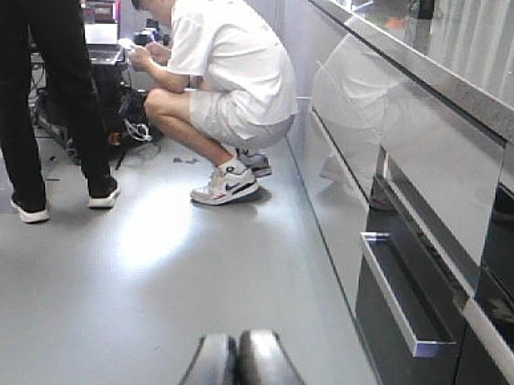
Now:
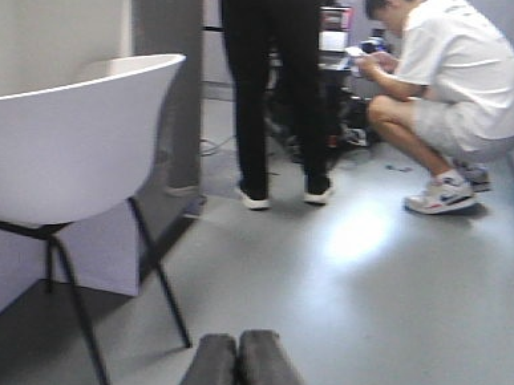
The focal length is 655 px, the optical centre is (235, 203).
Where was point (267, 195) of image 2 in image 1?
[46, 205]
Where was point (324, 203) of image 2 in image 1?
[111, 206]
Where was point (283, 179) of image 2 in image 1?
[65, 185]
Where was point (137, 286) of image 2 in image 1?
out of view
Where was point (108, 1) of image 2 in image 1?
out of view
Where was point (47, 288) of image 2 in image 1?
out of view
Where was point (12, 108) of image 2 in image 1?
out of view
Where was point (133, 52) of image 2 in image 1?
out of view
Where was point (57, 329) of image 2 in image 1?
out of view
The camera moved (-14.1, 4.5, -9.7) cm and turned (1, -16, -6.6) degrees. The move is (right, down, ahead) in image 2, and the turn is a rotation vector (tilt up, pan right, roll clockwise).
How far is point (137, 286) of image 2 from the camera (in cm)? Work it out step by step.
Same point in image 1: out of view, so can't triangulate
Depth ≈ 195.8 cm
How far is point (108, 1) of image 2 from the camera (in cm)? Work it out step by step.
Same point in image 1: out of view, so can't triangulate
Depth ≈ 163.3 cm
